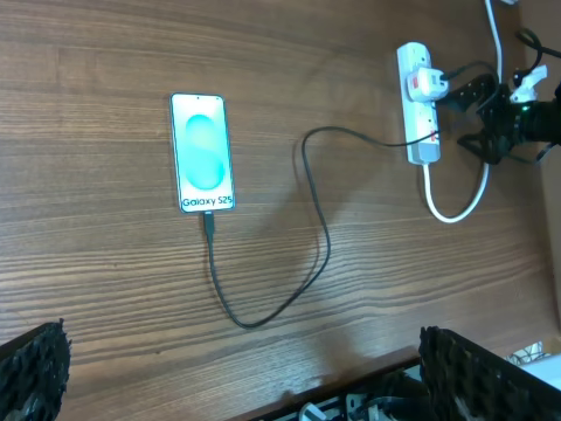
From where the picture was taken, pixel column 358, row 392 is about 53.4 centimeters away.
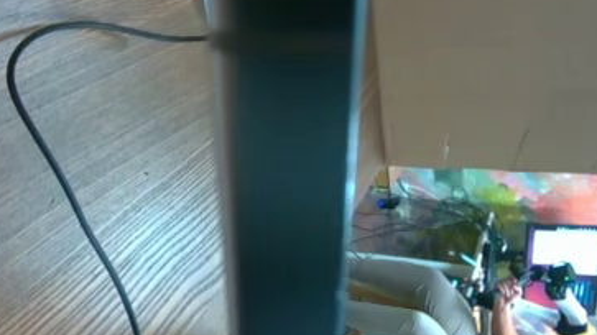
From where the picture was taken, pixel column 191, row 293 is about 49.0 centimeters away.
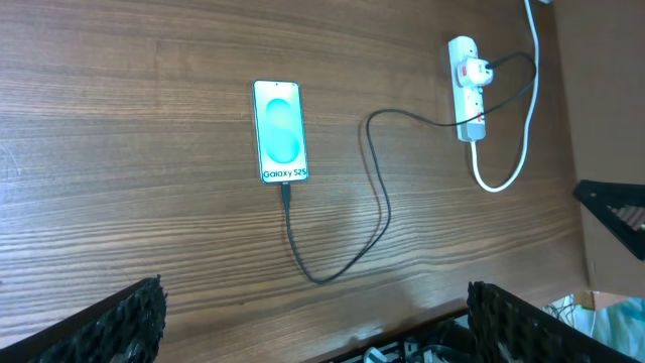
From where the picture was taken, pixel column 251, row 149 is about 45.1 centimeters away.
